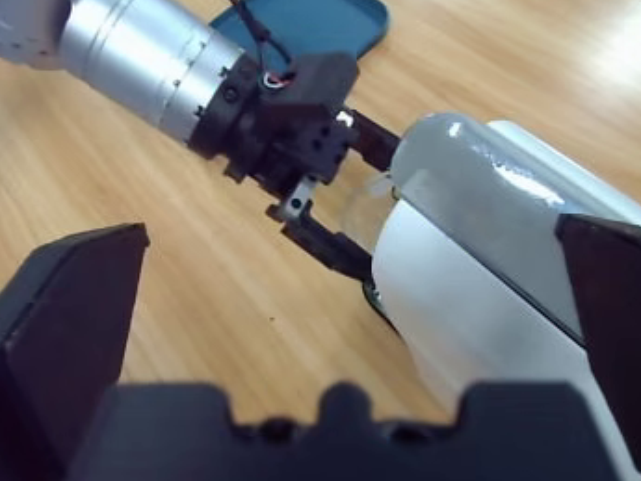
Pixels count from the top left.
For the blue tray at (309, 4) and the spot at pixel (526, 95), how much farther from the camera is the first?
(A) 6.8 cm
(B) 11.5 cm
B
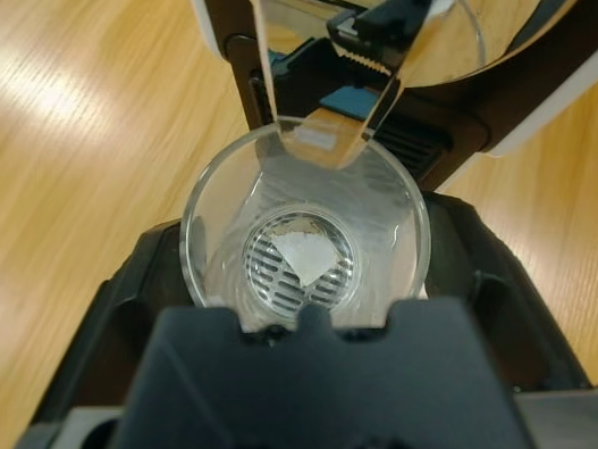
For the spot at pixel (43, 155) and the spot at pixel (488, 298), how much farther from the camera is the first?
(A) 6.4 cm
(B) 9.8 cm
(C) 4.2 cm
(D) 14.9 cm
D
